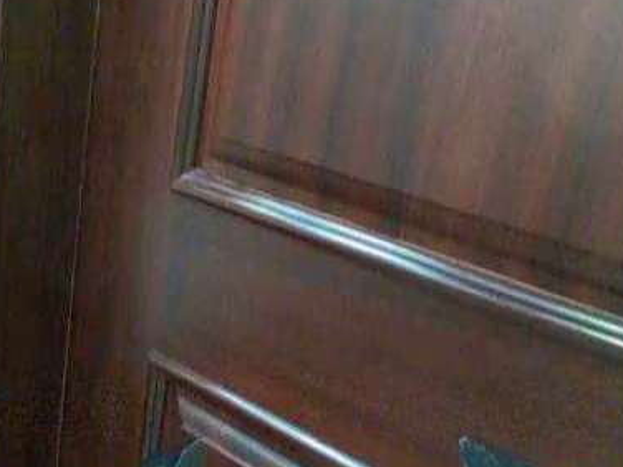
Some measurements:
Input: the surface at (x=78, y=209) further than 80 centimeters from cam
Output: no
Input: Work out how far the surface at (x=550, y=217) is from the surface at (x=78, y=209). (in centimetres)
Output: 44.4
Input: Estimate the camera's range to the surface at (x=529, y=383). (in centimetres)
Output: 37.9
Input: How much distance separates the camera from the surface at (x=600, y=401) (centimetres)?
Output: 36.0
Input: Find the distance between the surface at (x=466, y=108) and the camera. (in centimetres)
Output: 39.6
